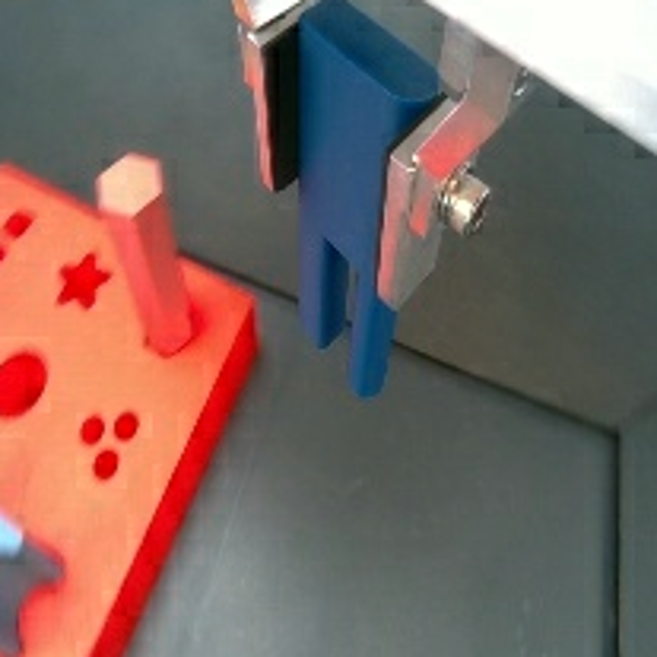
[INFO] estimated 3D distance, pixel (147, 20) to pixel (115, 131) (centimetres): 7.2
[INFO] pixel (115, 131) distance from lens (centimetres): 40.3
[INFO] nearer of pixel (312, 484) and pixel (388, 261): pixel (388, 261)
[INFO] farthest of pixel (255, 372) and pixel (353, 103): pixel (255, 372)
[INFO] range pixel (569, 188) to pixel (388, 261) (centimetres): 26.9
